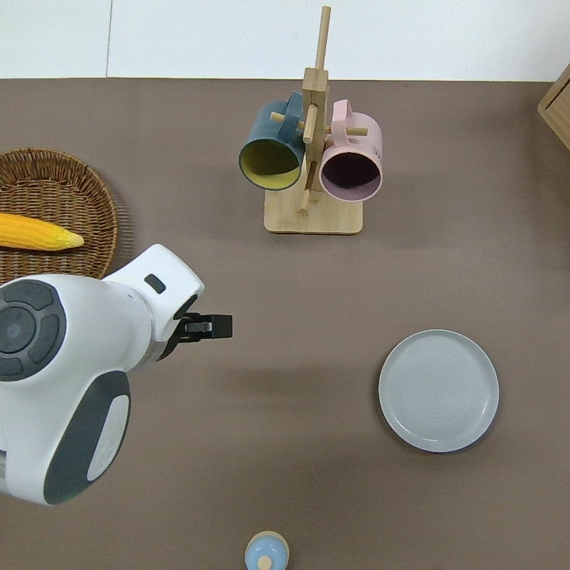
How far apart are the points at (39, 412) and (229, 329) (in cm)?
28.5
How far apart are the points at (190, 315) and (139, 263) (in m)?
0.13
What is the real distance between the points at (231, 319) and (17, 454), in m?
0.30
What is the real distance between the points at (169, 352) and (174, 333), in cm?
2.5
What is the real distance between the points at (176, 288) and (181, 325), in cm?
8.4
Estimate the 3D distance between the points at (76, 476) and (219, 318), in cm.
24.6
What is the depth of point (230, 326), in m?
0.65
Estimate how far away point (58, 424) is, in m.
0.39
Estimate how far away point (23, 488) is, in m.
0.39
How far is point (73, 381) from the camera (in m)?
0.39
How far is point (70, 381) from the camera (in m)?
0.39
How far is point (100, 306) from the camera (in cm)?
41.0
